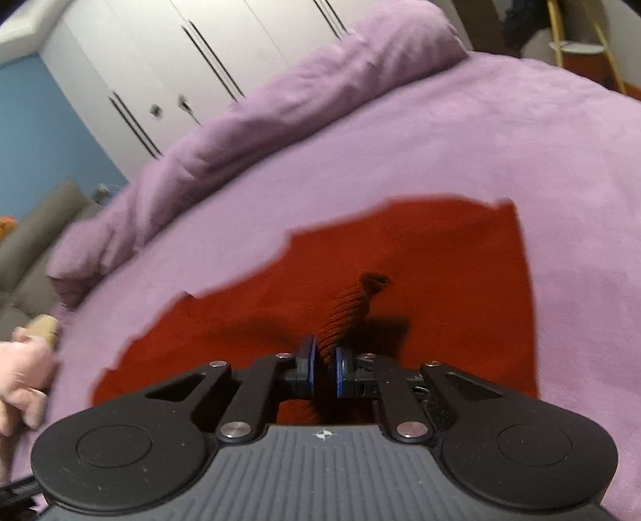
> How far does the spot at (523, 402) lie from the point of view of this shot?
5.8 cm
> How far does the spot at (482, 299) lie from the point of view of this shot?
13.9 cm
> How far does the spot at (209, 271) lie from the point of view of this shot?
37.9 cm
